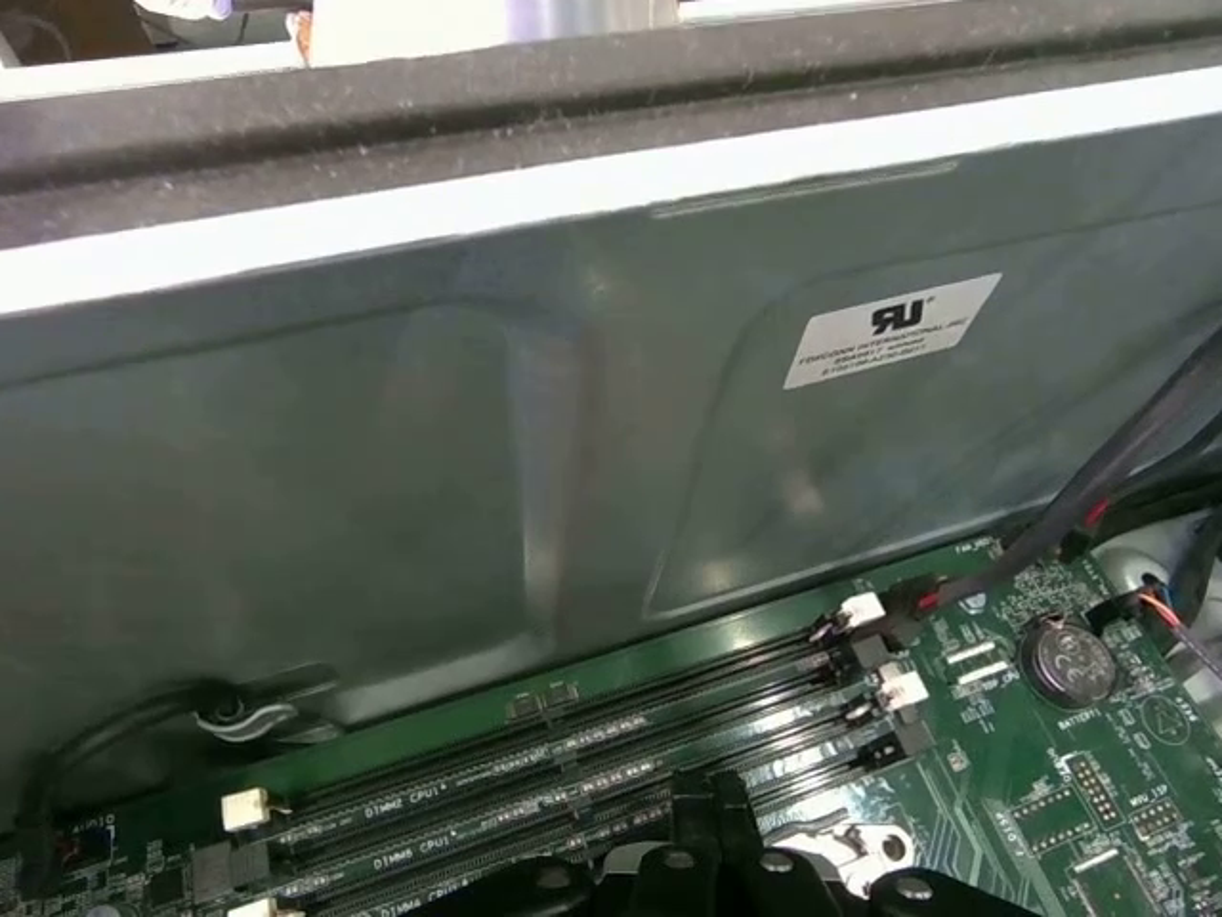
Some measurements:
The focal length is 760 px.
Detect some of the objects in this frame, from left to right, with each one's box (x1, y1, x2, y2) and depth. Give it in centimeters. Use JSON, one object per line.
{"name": "green motherboard", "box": [0, 539, 1222, 917], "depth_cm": 18.5}
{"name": "black cable", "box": [15, 680, 244, 898], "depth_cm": 13.4}
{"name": "black cable", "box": [922, 329, 1222, 611], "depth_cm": 14.1}

